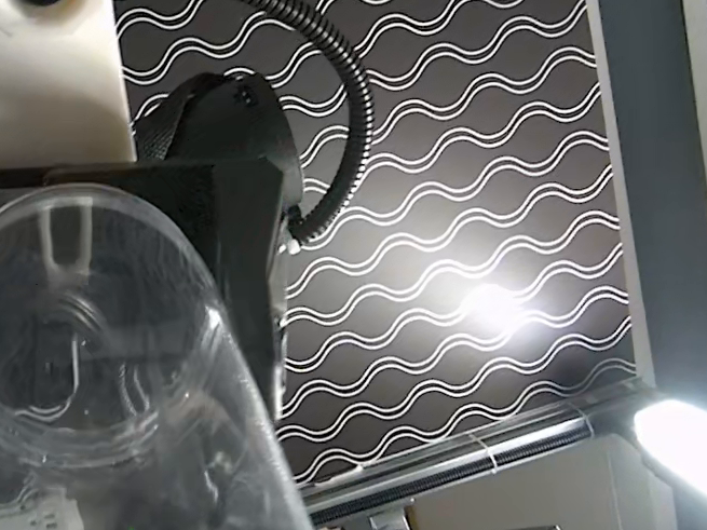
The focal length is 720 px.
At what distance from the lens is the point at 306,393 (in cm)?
84.5

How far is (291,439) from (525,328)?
27.8cm

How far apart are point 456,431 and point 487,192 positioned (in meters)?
0.257

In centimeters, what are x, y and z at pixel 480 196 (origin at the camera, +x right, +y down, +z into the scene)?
(11.8, -6.8, 85.1)

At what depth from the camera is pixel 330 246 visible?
811 millimetres

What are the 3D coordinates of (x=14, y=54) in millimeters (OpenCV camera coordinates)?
(-94, -57, 188)

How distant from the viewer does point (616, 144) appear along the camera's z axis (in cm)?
88.3

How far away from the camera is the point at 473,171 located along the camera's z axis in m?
0.840

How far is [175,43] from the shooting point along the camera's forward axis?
712 millimetres

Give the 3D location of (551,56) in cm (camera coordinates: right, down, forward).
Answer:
(18.0, -19.8, 83.6)

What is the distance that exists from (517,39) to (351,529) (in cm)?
51.7

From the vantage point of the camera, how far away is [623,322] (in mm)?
946

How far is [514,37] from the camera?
82.0 centimetres

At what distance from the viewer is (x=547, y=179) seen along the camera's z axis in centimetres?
87.0

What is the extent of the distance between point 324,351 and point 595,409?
0.978 feet

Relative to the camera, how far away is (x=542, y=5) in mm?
822

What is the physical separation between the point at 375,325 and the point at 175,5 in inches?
15.22
